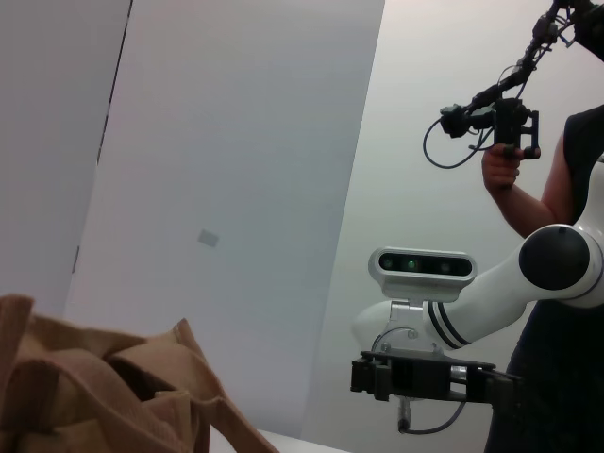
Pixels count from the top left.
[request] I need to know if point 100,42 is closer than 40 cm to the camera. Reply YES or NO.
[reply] NO.
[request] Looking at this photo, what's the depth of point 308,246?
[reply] About 102 cm.
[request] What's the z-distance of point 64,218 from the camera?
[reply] About 90 cm.
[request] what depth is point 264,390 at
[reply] About 102 cm.
